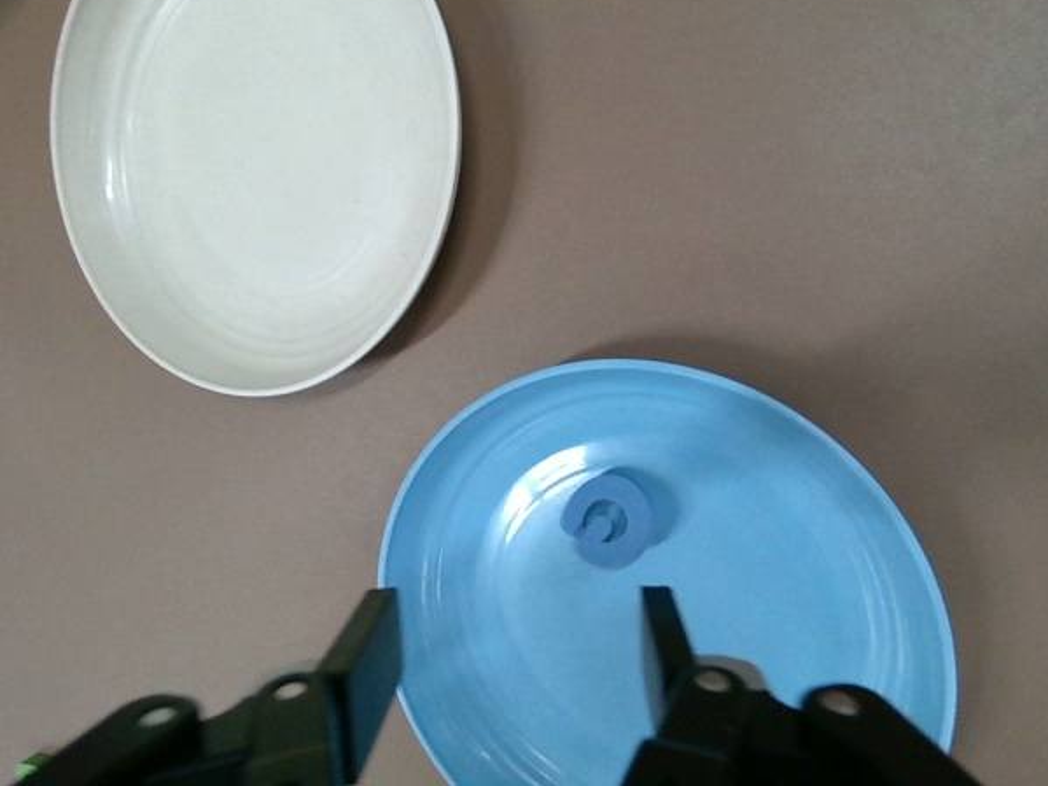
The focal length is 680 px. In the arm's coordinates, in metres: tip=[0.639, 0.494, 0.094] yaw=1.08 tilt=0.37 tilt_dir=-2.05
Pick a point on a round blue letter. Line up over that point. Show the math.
Round blue letter: at (614, 520)
Spot straight below the gripper: (620, 506)
Error right in the picture ≈ -0.003 m
Error up in the picture ≈ -0.006 m
Picture right, in the arm's axes = (cos(yaw), sin(yaw)) = (cos(1.08), sin(1.08)) = (0.471, 0.882)
Picture up, in the arm's axes = (-sin(yaw), cos(yaw)) = (-0.882, 0.471)
Move = error right × picture right + error up × picture up = -0.003 × (0.471, 0.882) + (-0.006) × (-0.882, 0.471) = (0.004, -0.005) m
Target = tip + move = (0.639, 0.494) + (0.004, -0.005) = (0.643, 0.489) m
Length of the move = √(0.004² + (-0.005)²) = 0.006 m
Already lined up (within 0.02 m)? 0.006 < 0.02, so yes
